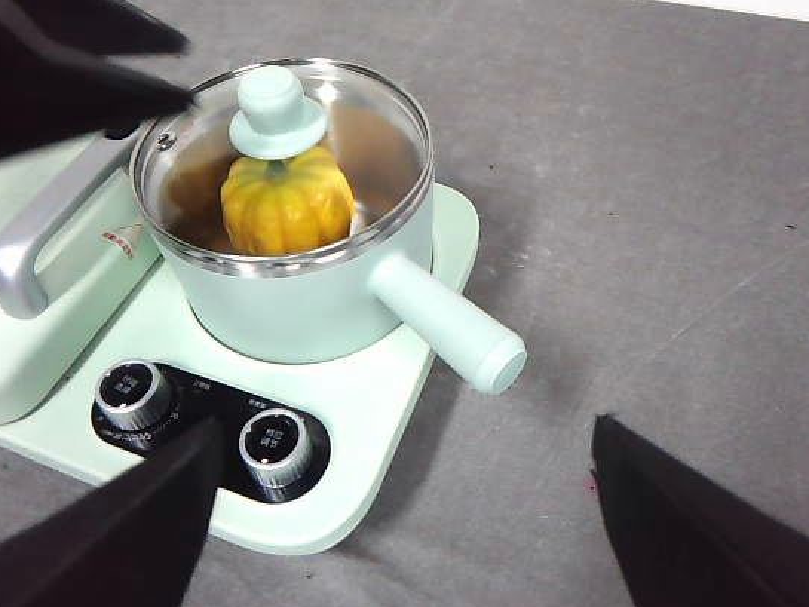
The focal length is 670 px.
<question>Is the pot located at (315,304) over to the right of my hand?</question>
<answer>no</answer>
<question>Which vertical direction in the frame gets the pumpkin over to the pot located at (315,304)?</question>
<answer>down</answer>
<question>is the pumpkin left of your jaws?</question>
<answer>yes</answer>
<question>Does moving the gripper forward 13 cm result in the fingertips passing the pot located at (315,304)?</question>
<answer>no</answer>
